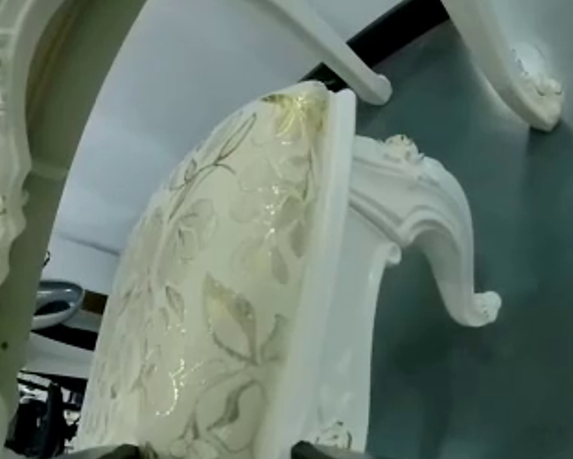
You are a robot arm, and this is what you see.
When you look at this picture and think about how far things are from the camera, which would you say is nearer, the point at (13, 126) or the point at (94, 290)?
the point at (13, 126)
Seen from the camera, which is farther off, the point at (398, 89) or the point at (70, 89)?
the point at (398, 89)
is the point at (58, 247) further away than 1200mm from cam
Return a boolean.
true
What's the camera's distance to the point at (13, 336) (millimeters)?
386mm
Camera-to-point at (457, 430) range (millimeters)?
304mm
